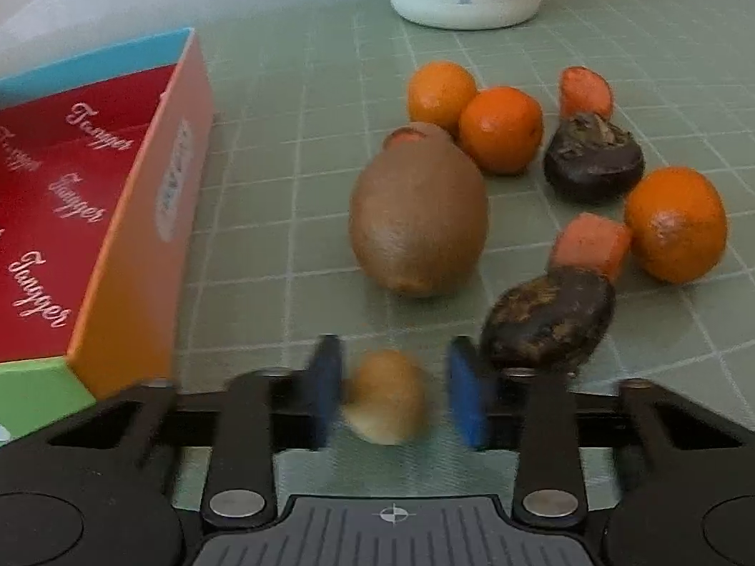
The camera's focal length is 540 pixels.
Question: Ignore everything else; how wide is the brown kiwi located at (420, 206)? Round it.
Answer: About 2 inches.

Question: Could you check which is nearer to the camera, the small tan round fruit located at (385, 409) or the colourful box located at (7, 286)?
Answer: The small tan round fruit.

Question: the depth at the brown kiwi located at (420, 206)? Round it.
Answer: About 7 inches.

